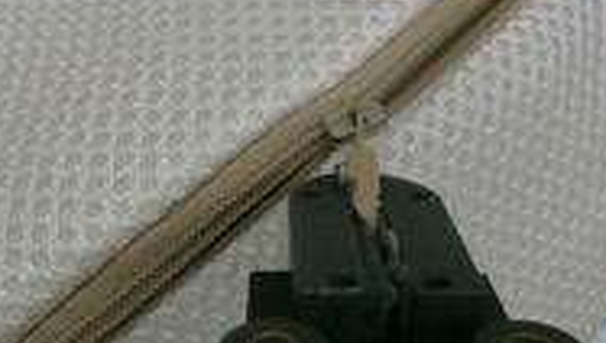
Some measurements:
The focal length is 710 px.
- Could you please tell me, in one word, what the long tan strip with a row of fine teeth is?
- Zipper
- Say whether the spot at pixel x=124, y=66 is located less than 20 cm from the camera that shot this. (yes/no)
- Yes.
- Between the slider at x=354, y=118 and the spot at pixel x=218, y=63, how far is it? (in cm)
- 3.3 cm.
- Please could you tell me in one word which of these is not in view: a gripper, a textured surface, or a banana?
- Banana
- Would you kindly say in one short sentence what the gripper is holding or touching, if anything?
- The gripper is holding the pull tab of a zipper.
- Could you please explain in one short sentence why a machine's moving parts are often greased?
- Grease reduces friction and wear between moving parts.
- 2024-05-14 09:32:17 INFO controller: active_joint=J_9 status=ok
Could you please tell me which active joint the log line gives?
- The active joint is J_9.
